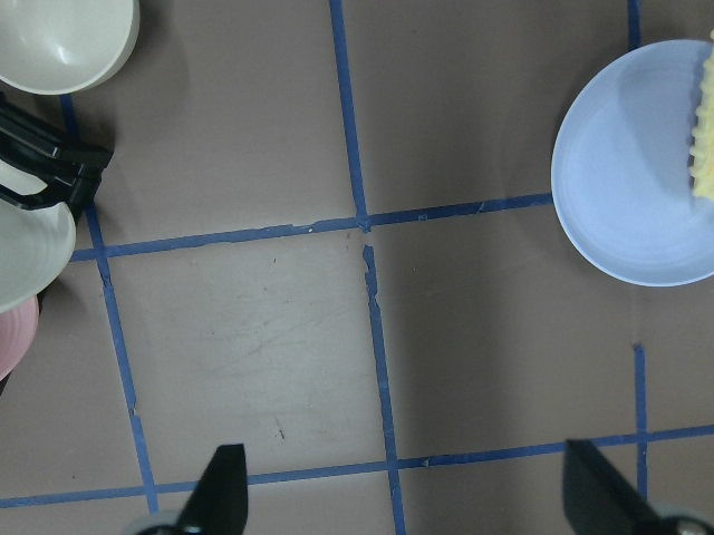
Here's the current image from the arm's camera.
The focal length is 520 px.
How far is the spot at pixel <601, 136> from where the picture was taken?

44.5 centimetres.

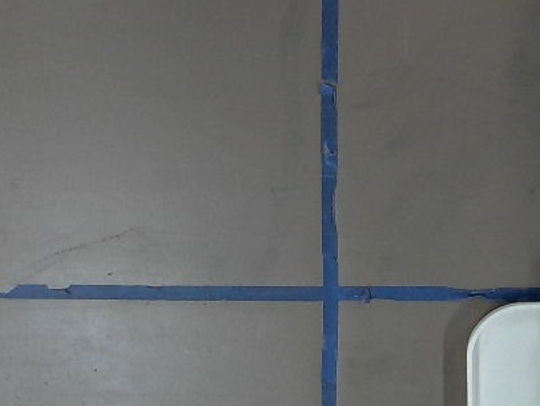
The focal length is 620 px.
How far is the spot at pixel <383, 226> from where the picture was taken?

39.0 centimetres.

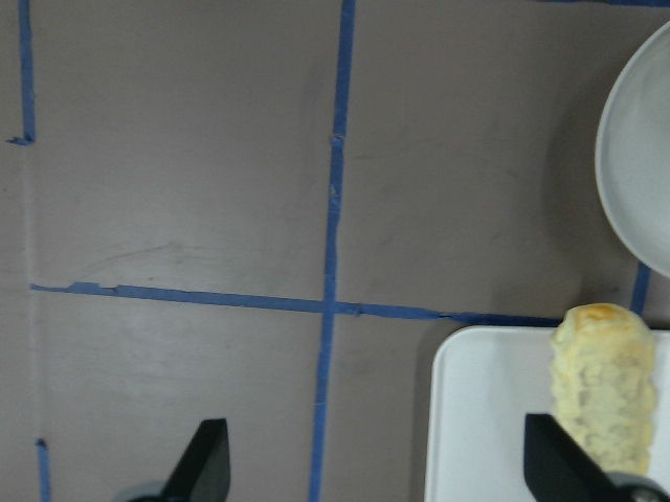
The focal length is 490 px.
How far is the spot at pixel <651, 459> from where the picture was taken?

39.3 centimetres.

